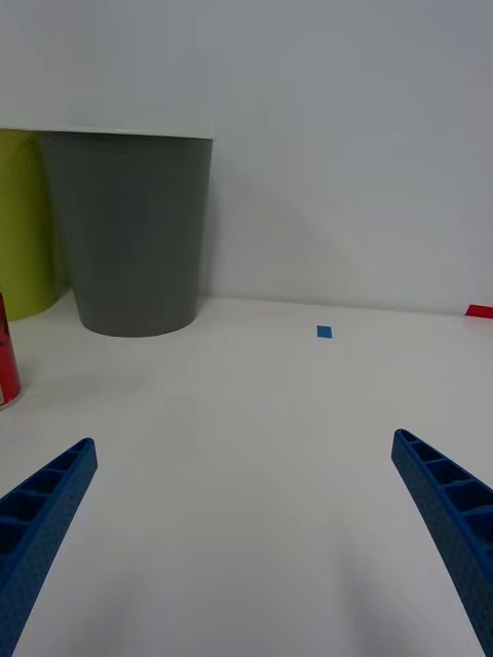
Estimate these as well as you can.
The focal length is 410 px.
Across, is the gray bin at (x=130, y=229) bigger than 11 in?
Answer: No.
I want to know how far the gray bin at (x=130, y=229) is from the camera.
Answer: I'd say 45.0 cm.
